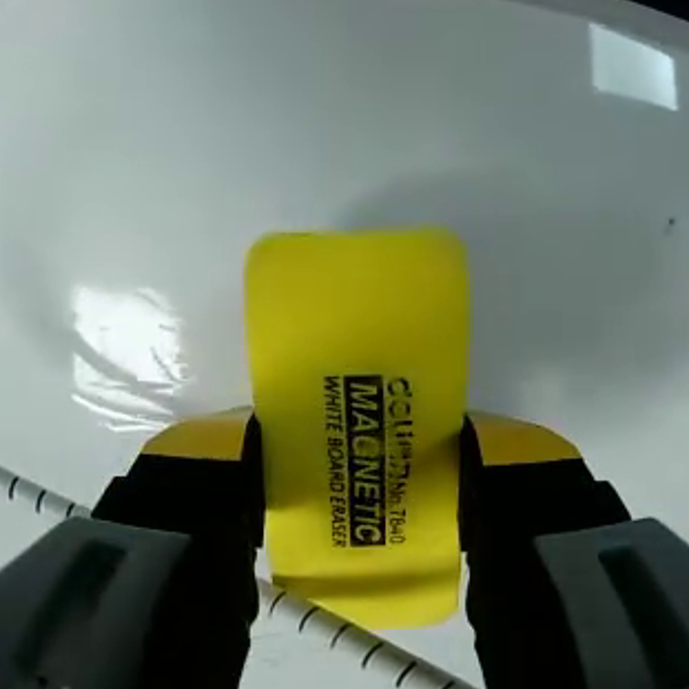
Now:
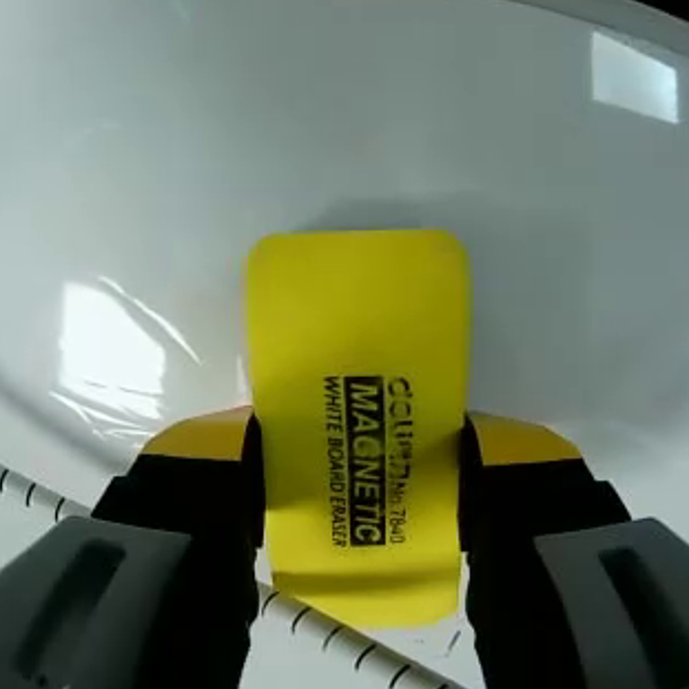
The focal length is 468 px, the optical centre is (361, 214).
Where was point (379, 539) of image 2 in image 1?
moved
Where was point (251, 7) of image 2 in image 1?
[293, 10]
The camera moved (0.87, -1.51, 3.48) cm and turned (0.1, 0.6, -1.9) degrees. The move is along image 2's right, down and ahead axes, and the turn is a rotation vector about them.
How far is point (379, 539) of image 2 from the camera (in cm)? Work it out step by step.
Match in image 1: it moved, so can't triangulate
Depth by eye ~ 8.8 cm
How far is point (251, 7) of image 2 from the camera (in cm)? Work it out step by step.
Match in image 1: (293, 10)
Lens distortion: too large to triangulate
Depth by eye ~ 13.1 cm
